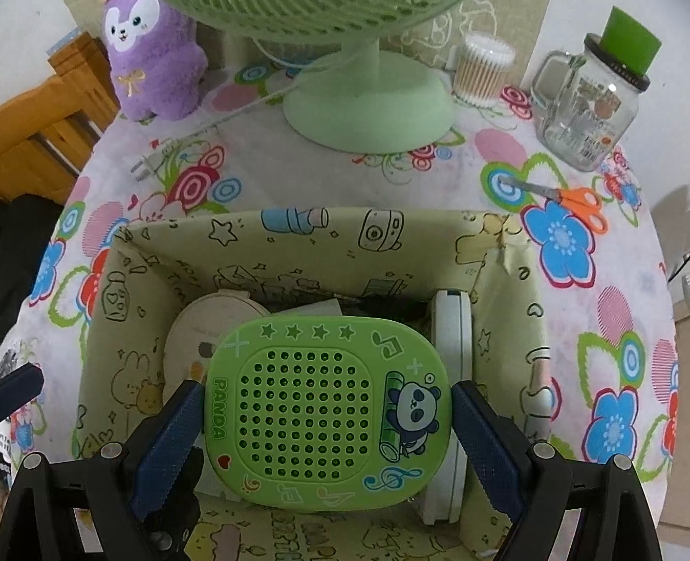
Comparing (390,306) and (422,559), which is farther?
(390,306)

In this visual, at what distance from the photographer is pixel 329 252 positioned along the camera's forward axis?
0.14 m

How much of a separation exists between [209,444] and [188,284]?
10.4 cm

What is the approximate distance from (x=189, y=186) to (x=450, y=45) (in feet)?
1.09

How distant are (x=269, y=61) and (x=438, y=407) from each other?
1.373 ft

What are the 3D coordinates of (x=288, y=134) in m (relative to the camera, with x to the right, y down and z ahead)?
(-0.051, -0.137, 0.271)

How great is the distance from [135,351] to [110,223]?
0.641 ft

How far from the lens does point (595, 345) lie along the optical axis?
0.626 ft

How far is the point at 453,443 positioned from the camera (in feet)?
0.43

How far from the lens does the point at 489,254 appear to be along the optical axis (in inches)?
5.09

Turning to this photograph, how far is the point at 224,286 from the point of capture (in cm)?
16.0

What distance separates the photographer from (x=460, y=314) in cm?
15.3

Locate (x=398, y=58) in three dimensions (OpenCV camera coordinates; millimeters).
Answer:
(62, -246, 283)

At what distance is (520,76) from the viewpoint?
0.971 ft

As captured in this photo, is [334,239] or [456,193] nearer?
[334,239]

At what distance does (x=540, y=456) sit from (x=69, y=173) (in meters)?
0.86

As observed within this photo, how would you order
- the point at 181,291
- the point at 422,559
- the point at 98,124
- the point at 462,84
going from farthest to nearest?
the point at 98,124, the point at 462,84, the point at 181,291, the point at 422,559

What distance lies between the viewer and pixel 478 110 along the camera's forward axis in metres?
0.28

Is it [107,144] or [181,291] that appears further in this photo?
[107,144]

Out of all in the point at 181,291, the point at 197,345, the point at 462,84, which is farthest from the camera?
the point at 462,84

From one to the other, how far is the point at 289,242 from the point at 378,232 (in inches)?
1.45

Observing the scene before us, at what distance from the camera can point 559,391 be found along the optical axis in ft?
0.59

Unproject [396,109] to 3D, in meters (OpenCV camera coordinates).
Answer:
(0.048, -0.155, 0.255)
